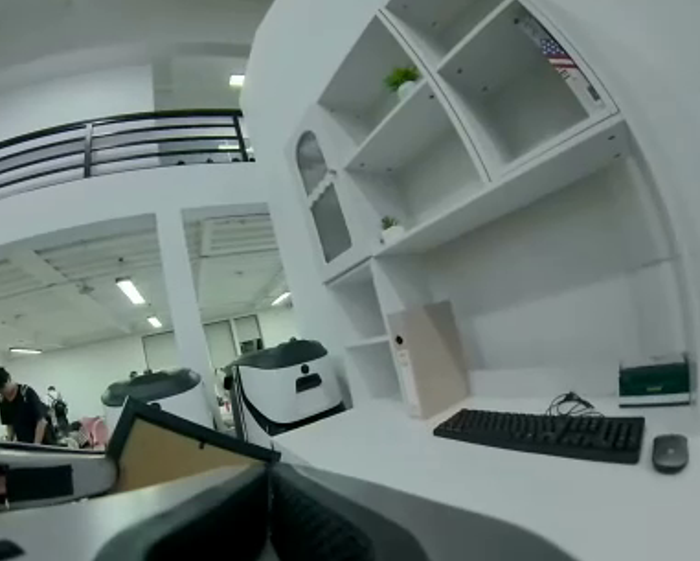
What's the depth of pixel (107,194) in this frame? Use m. ~1.756 metres
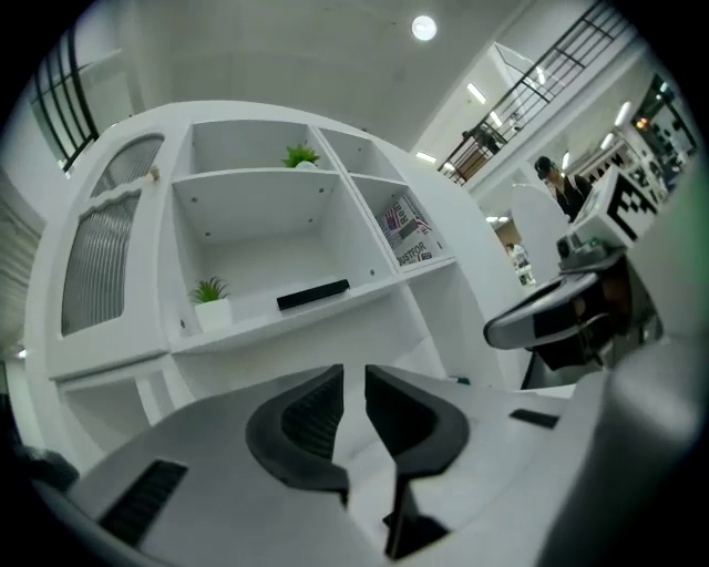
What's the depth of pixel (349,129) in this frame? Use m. ~1.212 metres
